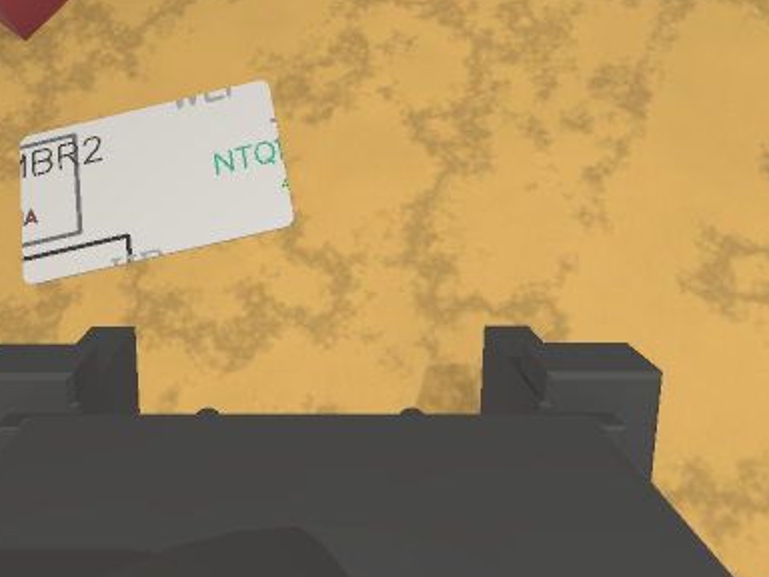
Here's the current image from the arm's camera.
From the fingertips, the distance to the point at 361,55 comes to 12 cm.
Relative to the gripper, the card is on the left.
In the gripper's forward direction, the gap from the tips to the card measures 7 cm.
Seen from the hand camera, aiming at the card calls for a shift up.
